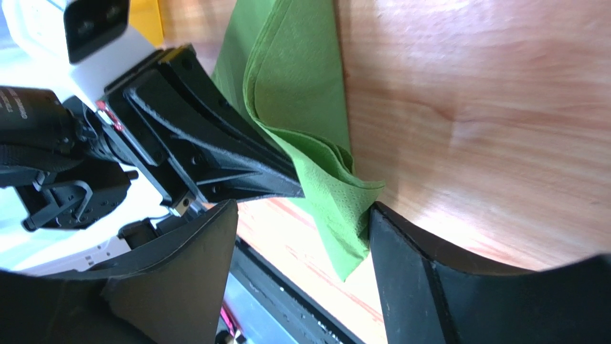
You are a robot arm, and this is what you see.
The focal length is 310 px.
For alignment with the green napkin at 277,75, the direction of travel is left.
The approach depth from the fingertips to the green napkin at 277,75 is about 5 centimetres.
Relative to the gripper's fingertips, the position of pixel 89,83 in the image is higher.
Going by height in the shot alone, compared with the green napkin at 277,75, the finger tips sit lower.
